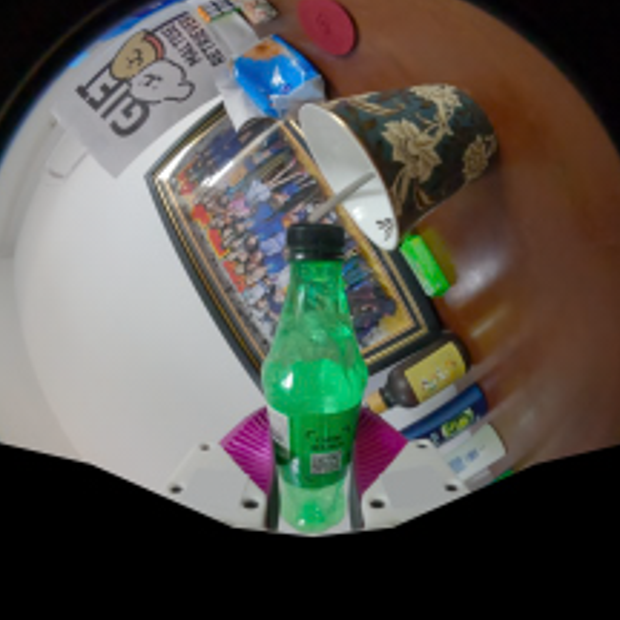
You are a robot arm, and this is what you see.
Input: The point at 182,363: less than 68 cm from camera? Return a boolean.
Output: True
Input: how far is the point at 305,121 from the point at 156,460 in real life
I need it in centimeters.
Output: 96.3
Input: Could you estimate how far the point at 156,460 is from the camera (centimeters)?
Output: 61.7
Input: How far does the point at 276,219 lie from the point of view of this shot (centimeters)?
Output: 40.4
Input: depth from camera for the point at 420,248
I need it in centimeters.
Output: 28.7
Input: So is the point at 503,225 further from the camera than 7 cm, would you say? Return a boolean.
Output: True
